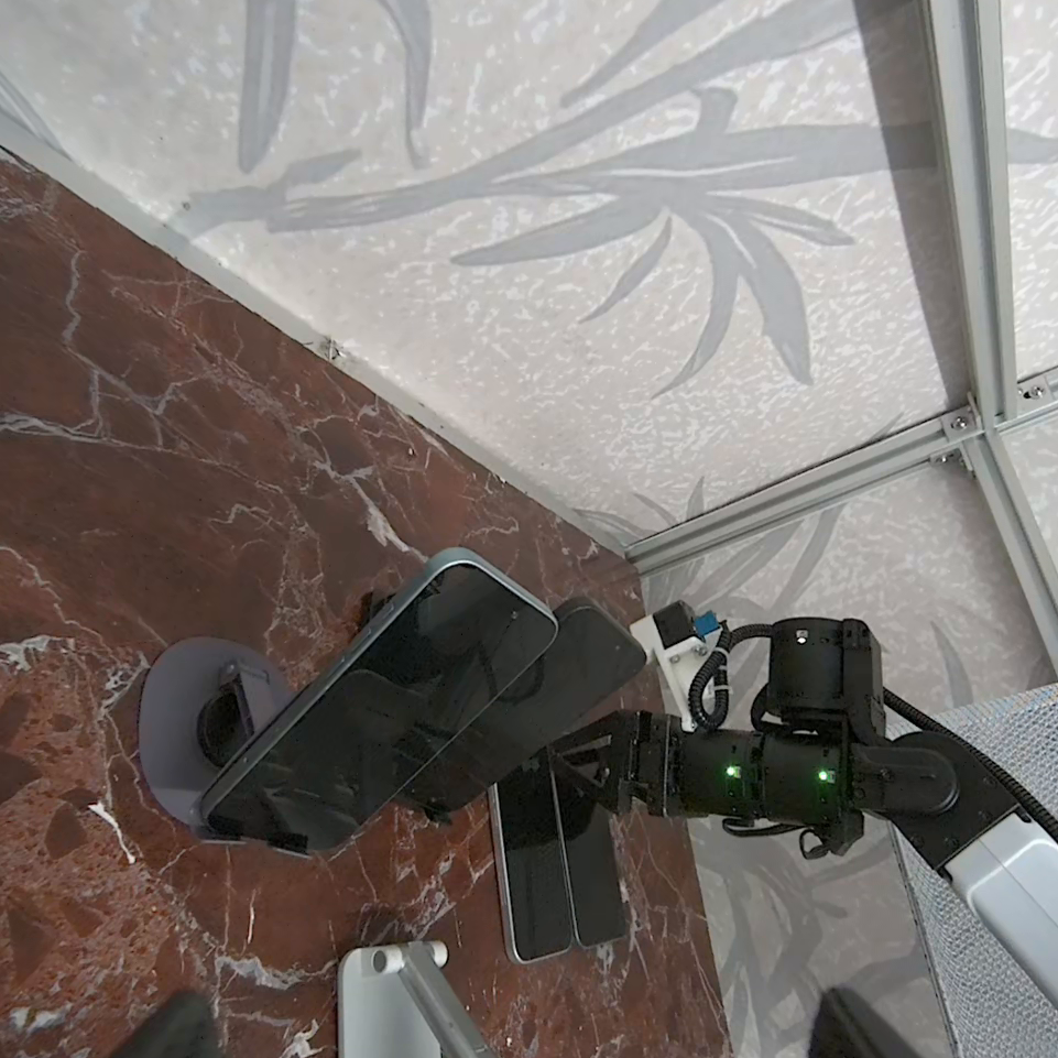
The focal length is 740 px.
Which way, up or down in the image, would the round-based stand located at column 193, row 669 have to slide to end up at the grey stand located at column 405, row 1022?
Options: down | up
down
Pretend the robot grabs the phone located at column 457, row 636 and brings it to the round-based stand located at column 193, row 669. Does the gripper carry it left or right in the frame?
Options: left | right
left
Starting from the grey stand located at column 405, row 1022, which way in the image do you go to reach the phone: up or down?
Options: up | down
up
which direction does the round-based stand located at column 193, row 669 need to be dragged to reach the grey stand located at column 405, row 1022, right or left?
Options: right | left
right
